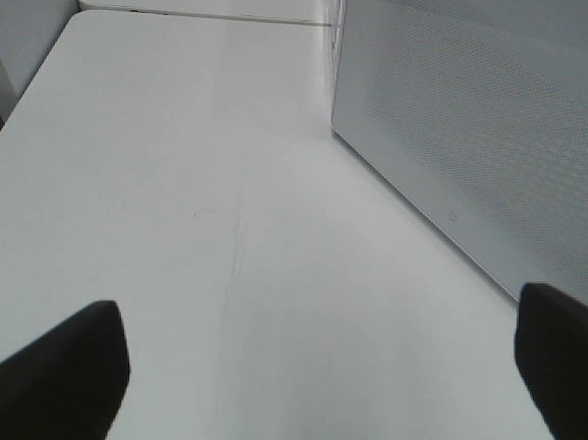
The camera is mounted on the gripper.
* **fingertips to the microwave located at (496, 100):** 0.278 metres
